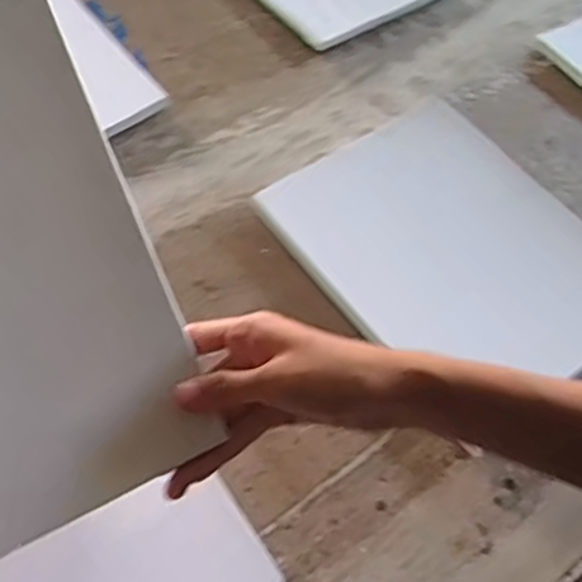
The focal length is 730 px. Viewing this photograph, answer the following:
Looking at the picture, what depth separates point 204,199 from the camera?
25.27 inches

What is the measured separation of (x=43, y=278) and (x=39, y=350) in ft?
0.131

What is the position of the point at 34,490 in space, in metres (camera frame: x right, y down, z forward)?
(-0.134, 0.102, 0.389)

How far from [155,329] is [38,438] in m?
0.084

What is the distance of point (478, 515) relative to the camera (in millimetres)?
528

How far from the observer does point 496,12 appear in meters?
0.812

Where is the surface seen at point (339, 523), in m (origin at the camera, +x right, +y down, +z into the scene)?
(0.030, 0.151, 0.515)

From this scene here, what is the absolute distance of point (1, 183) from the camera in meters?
0.394

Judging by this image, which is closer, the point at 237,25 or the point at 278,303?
the point at 278,303

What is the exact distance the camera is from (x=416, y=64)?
0.757 meters

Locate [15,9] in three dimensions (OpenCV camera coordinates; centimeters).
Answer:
(-15.1, -15.4, 37.5)

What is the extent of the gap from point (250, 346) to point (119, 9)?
0.517m

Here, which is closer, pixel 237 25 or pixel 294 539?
pixel 294 539

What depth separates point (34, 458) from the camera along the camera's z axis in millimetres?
394

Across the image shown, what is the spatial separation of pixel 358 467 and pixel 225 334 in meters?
0.186

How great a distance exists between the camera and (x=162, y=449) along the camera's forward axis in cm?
39.4

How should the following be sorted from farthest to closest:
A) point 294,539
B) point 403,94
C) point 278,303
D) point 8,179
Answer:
point 403,94
point 278,303
point 294,539
point 8,179

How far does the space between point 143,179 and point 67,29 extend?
0.640 ft

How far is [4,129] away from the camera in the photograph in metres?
0.389

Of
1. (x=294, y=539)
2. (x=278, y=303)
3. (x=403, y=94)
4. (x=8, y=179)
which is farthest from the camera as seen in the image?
(x=403, y=94)

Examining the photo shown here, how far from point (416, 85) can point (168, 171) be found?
0.275m

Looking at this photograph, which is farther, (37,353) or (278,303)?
(278,303)

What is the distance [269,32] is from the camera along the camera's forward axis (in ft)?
2.461
